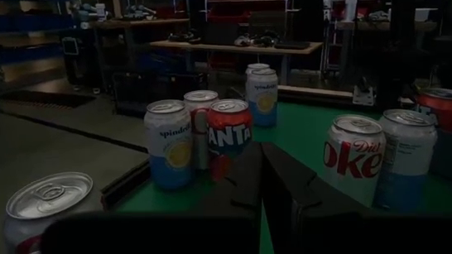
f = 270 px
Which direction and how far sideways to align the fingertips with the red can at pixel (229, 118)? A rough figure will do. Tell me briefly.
15 mm to the left, roughly.
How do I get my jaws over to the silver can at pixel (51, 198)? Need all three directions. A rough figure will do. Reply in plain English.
Approximately 142 mm to the left, 73 mm down and 62 mm forward.
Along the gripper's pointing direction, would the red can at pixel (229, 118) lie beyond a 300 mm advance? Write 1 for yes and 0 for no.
0
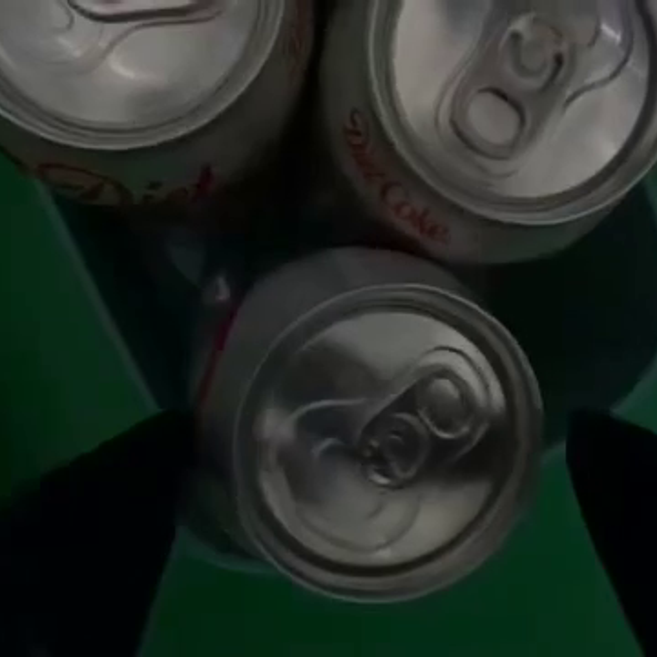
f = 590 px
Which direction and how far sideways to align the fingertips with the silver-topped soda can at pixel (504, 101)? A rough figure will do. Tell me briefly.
20 mm to the right, roughly.
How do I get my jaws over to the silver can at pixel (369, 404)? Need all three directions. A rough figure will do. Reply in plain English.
Approximately 0 mm to the right, 12 mm up and 11 mm back.
